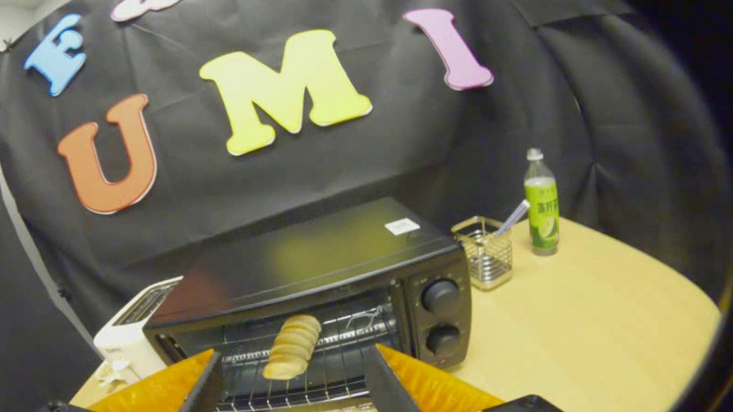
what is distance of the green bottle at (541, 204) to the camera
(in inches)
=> ~18.5 in
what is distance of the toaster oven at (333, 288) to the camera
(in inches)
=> ~9.3 in
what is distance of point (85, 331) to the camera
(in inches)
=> ~21.2 in
